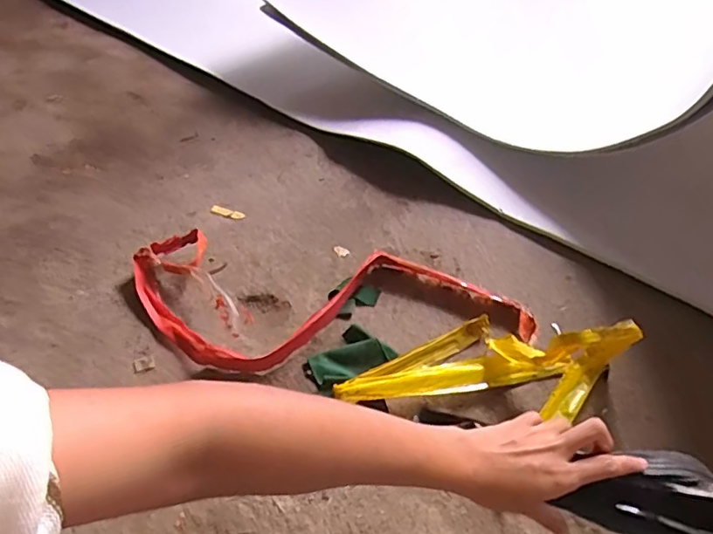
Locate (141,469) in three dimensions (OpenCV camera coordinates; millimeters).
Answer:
(-95, 90, 249)

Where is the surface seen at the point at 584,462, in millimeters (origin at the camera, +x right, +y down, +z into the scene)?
(175, 150, 429)

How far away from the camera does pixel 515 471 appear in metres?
0.41

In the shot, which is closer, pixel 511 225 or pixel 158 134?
pixel 511 225

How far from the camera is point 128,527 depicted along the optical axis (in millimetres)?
636

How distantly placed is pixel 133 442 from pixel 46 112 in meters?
1.14

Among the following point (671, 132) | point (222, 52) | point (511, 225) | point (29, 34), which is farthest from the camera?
point (222, 52)

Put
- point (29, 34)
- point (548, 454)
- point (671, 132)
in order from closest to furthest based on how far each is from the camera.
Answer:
point (548, 454) → point (671, 132) → point (29, 34)

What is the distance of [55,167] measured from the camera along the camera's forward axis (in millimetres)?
1055

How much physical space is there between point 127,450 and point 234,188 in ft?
2.63

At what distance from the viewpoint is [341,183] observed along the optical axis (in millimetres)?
1036

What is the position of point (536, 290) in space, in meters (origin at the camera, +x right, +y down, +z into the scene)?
(0.273, 0.036, 0.848)

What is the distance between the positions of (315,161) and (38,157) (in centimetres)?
53.1

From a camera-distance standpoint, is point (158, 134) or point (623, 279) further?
point (158, 134)

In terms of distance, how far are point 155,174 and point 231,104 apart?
260 mm

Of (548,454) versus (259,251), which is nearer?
(548,454)

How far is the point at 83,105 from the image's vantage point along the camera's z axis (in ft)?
3.91

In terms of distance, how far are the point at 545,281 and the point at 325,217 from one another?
14.65 inches

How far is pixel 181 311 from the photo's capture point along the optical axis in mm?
835

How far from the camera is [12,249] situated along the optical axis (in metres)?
0.88

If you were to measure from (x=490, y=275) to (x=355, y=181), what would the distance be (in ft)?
1.03

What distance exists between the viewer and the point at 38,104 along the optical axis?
1.17 meters

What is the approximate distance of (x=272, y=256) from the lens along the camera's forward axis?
90.1cm
